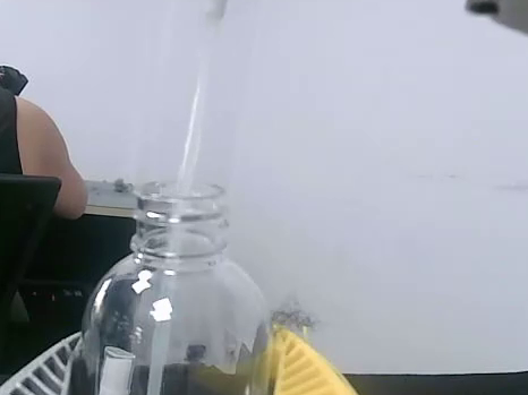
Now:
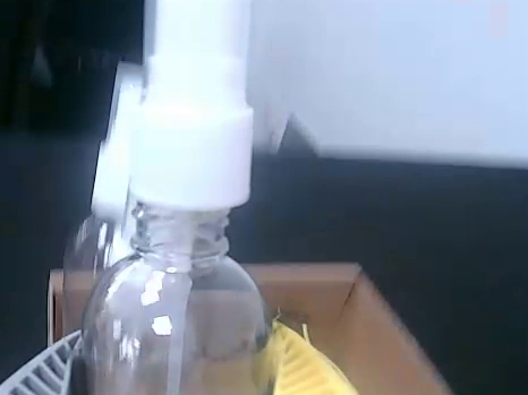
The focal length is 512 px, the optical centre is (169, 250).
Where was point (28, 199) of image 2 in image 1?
out of view
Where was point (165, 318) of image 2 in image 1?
moved
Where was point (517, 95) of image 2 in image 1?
[445, 318]
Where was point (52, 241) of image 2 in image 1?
out of view
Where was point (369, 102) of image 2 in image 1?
[320, 325]
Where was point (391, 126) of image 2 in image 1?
[343, 346]
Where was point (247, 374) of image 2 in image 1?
moved
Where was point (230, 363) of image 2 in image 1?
moved
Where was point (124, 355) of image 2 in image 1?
moved
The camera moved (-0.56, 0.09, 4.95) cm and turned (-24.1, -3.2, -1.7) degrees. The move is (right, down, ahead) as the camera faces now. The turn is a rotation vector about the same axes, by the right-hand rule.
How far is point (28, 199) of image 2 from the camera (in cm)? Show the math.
Same point in image 1: out of view, so can't triangulate
Depth ~ 38.3 cm
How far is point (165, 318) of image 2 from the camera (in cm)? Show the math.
Same point in image 1: it moved, so can't triangulate
Depth ~ 10.0 cm
